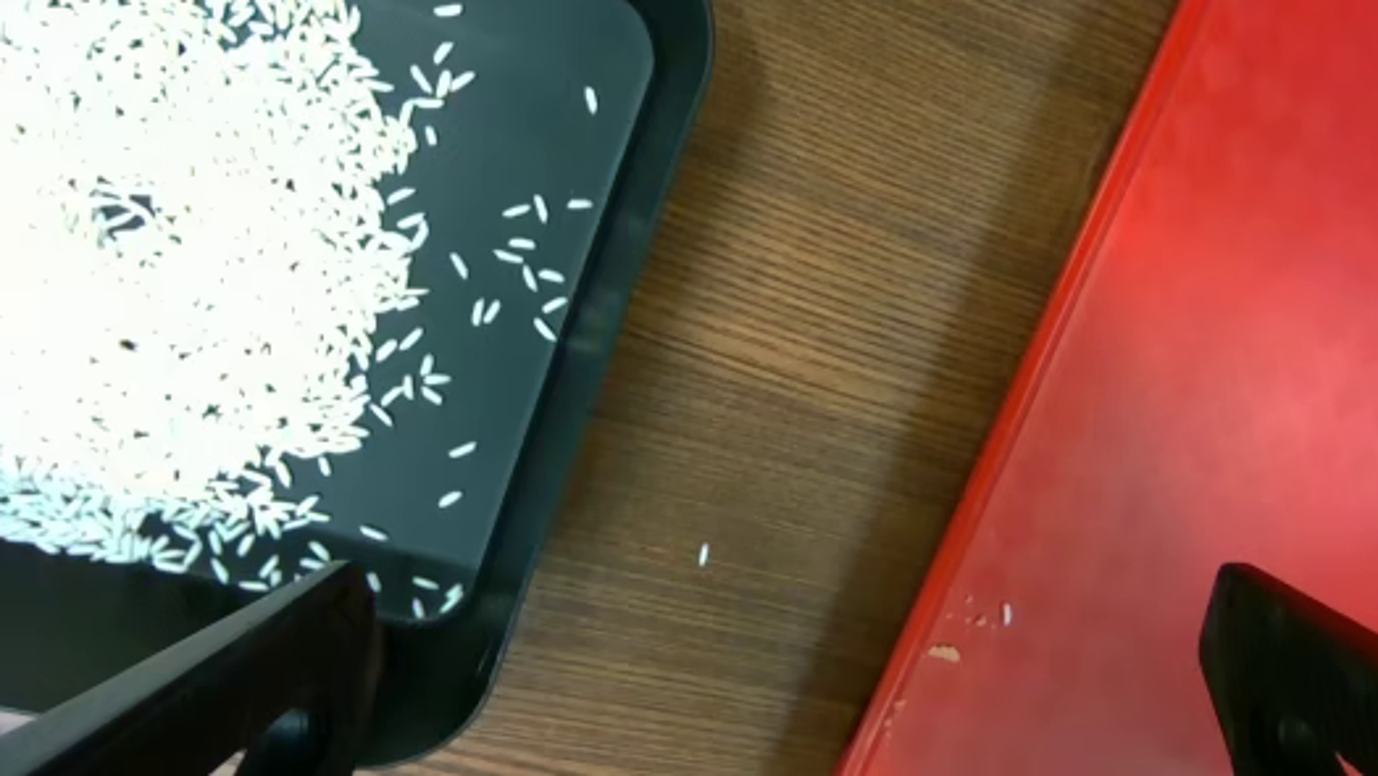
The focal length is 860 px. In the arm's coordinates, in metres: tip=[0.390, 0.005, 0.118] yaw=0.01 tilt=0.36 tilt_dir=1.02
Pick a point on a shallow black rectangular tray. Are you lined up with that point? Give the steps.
Shallow black rectangular tray: at (64, 619)
Spot straight below the gripper: (699, 361)
Error right in the image ≈ -0.142 m
Error up in the image ≈ -0.052 m
Image right, in the arm's axes = (cos(yaw), sin(yaw)) = (cos(0.01), sin(0.01)) = (1.000, 0.010)
Image up, in the arm's axes = (-sin(yaw), cos(yaw)) = (-0.010, 1.000)
Move = error right × image right + error up × image up = -0.142 × (1.000, 0.010) + (-0.052) × (-0.010, 1.000) = (-0.141, -0.053) m
New position = tip + move = (0.390, 0.005) + (-0.141, -0.053) = (0.249, -0.048) m
Distance to move = √((-0.141)² + (-0.053)²) = 0.151 m
Lined up (within 0.02 m)? 0.151 ≥ 0.02, so no
